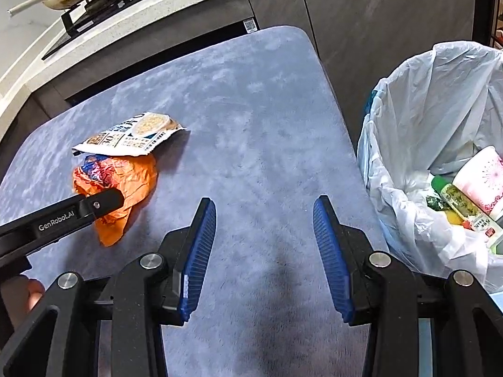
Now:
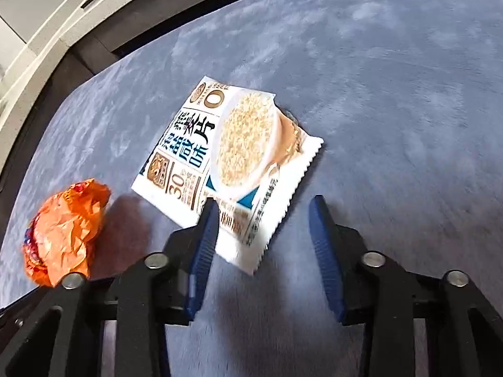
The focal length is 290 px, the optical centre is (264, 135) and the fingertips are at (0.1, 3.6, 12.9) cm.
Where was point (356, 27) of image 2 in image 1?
[211, 85]
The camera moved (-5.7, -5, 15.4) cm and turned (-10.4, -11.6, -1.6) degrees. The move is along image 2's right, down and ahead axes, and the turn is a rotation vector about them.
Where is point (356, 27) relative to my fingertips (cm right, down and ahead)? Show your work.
Same point in image 1: (211, 85)
Lens distortion: too large to triangulate
Estimated depth ~ 19.0 cm
Right of the camera ~ 6.6 cm
Down from the camera ~ -7.7 cm
Offset = (right, down, depth) - fingertips = (6.6, -7.7, 19.0) - (0.1, 3.6, 12.9) = (6.5, -11.3, 6.1) cm
Would closing now pinch that exact spot? no
